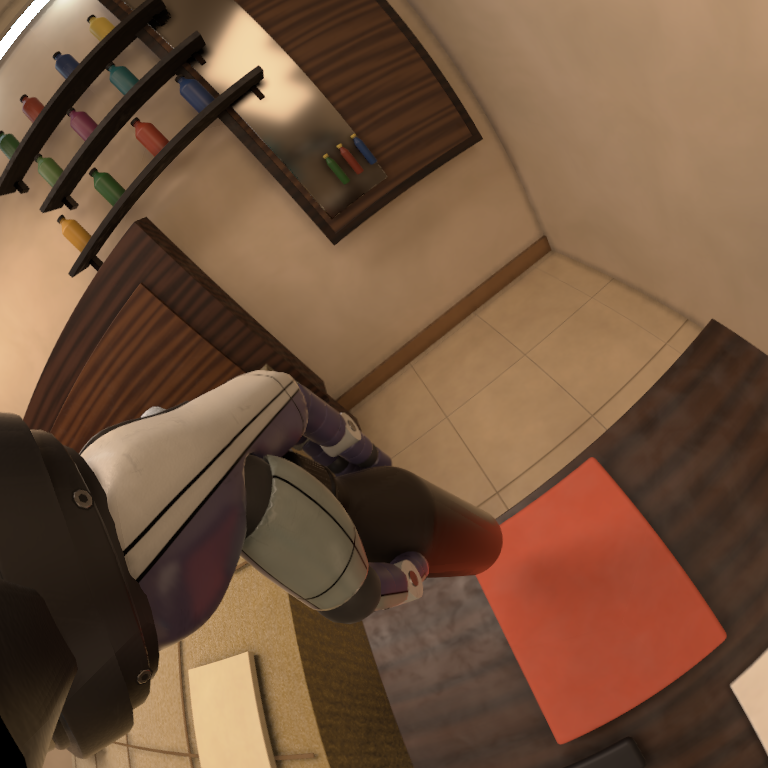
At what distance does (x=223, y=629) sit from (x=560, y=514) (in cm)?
75.1

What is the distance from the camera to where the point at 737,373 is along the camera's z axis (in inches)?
11.93

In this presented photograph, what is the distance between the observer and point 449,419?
136.0cm

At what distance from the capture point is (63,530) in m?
0.029

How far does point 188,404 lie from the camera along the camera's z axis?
8.4cm

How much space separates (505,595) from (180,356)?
124.8cm

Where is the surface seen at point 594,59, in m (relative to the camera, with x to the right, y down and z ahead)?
(0.546, -0.841, 0.512)

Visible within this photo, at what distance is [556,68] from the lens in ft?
2.113

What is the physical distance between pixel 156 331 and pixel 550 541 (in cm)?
128.3

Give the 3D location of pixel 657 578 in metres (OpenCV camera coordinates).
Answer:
(0.276, 0.197, 0.241)

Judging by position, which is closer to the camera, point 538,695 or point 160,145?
point 538,695

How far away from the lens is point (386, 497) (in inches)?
5.79

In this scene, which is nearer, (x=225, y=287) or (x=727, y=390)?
(x=727, y=390)

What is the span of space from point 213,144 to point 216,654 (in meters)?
1.535

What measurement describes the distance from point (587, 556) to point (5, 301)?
207.5 centimetres

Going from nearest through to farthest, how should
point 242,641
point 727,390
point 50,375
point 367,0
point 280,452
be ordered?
point 280,452 → point 727,390 → point 242,641 → point 367,0 → point 50,375

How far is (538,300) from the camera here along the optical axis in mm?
1440

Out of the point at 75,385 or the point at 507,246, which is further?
the point at 507,246

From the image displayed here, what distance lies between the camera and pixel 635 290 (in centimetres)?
113.9

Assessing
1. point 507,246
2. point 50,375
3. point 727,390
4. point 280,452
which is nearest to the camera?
point 280,452

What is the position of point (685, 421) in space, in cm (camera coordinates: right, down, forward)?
(38.4, 4.8, 33.1)

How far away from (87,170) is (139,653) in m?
1.478

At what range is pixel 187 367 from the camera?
3.857 feet
